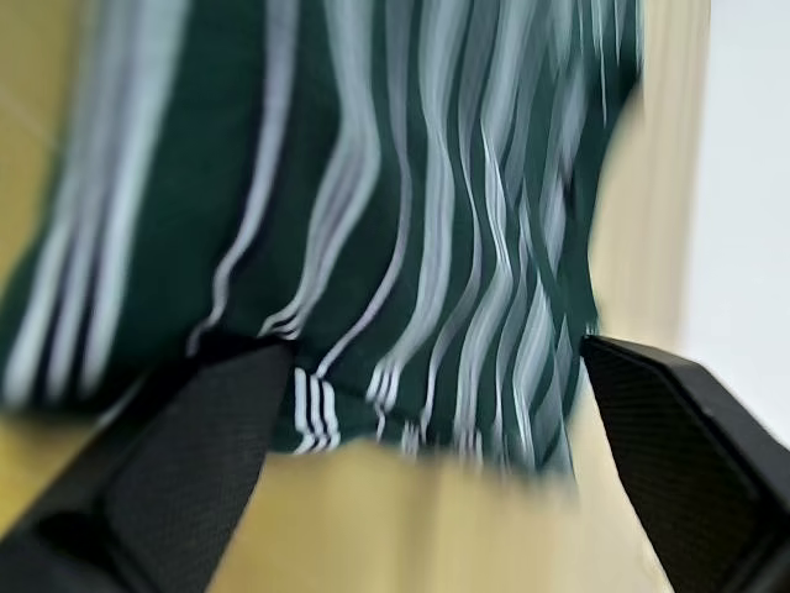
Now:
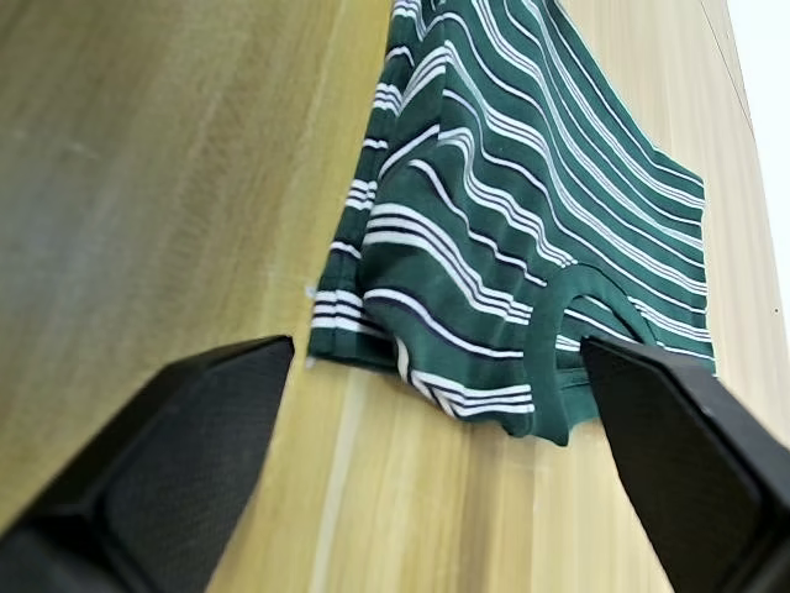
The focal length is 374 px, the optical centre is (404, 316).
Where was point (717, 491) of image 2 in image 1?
on the gripper
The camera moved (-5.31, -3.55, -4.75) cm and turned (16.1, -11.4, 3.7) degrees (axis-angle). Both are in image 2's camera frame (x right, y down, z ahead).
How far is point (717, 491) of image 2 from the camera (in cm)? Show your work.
Match in image 1: it moves with the camera, so can't triangulate
Depth by eye: about 5.5 cm
